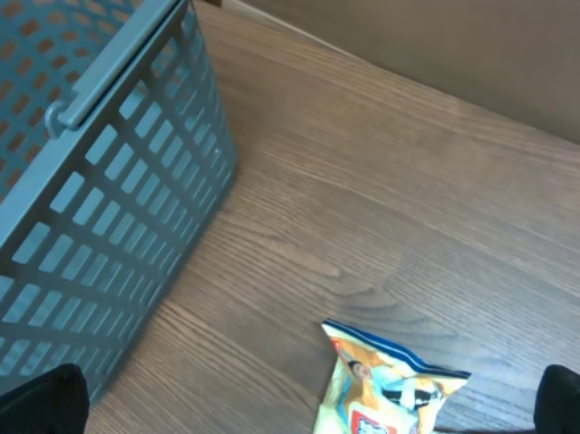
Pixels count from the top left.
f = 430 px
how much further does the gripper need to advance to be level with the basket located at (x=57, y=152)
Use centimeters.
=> 15.0
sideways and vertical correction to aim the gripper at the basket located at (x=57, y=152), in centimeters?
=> left by 12.9; up by 1.4
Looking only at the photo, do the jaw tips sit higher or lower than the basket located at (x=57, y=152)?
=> lower
